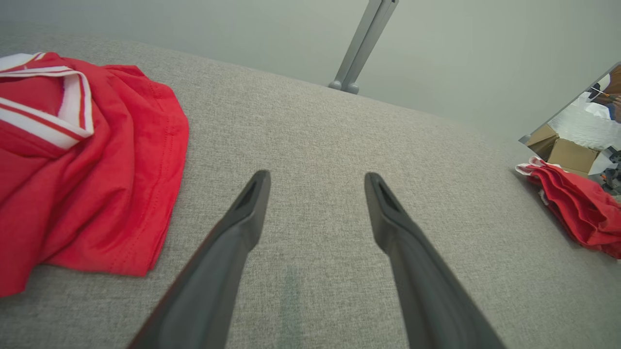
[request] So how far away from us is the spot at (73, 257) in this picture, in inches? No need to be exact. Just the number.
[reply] 4
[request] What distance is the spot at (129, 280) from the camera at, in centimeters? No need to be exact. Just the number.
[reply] 12
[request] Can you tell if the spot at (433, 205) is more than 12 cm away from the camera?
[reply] Yes.
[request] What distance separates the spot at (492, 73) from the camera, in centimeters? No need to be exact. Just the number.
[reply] 70
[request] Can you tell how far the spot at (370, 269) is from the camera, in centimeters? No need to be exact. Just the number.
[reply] 18
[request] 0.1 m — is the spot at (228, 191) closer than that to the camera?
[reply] No.
